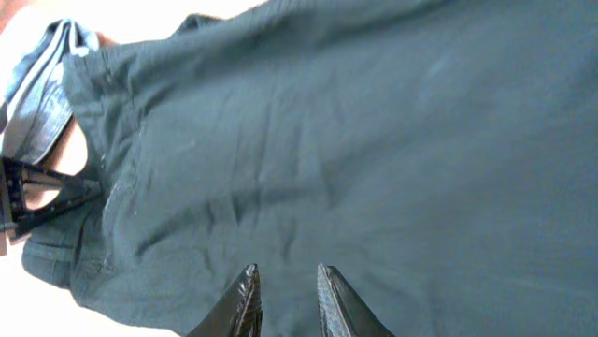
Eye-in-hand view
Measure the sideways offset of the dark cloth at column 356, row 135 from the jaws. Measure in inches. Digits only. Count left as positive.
-1.4
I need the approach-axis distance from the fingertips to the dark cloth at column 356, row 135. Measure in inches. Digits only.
4.0
